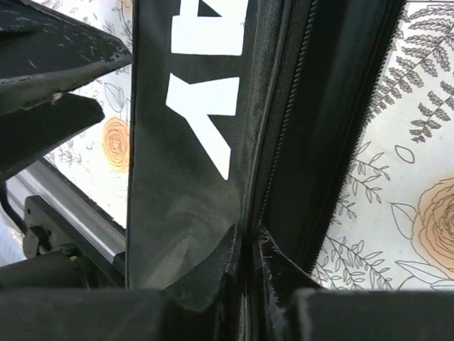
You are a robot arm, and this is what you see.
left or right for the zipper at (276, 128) right
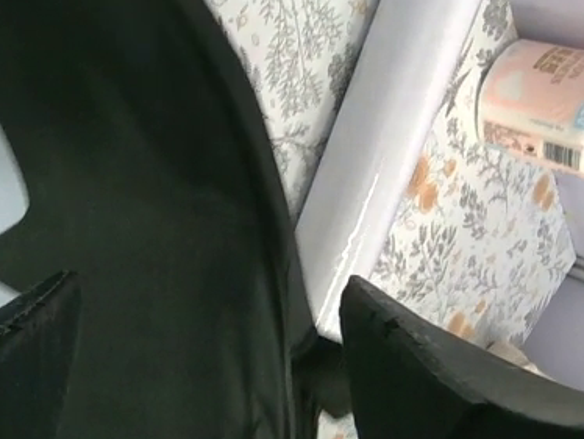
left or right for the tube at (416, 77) right
